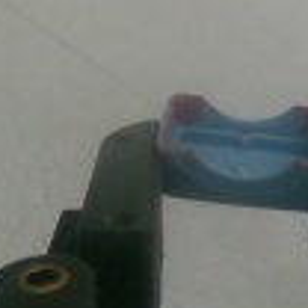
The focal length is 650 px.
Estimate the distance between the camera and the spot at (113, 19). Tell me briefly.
Roughly 21.6 cm.
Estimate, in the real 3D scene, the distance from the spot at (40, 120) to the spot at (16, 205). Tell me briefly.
~3.0 cm
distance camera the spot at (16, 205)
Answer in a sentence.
The camera is 16.3 cm from the spot at (16, 205).
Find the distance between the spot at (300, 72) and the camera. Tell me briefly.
Close to 21.5 cm.
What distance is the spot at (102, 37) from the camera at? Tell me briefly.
Around 20.9 cm.
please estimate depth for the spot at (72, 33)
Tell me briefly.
20.8 cm, roughly.
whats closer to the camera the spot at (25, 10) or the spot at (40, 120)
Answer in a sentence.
That's the spot at (40, 120).
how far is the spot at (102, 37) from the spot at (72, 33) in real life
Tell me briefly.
Roughly 0.9 cm.
